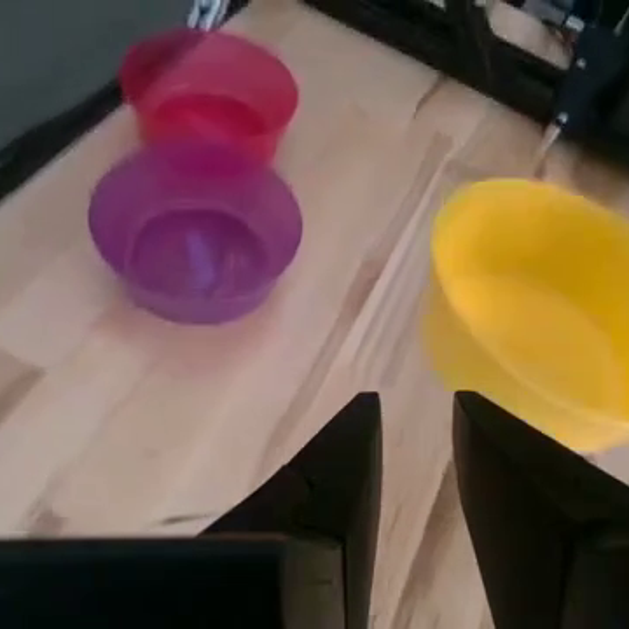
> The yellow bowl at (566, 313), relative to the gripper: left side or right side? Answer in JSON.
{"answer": "right"}
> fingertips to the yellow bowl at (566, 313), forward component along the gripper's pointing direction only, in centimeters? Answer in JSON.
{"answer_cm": 14.0}
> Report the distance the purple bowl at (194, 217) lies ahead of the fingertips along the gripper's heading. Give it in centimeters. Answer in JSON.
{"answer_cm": 28.6}
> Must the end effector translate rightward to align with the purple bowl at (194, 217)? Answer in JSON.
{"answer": false}
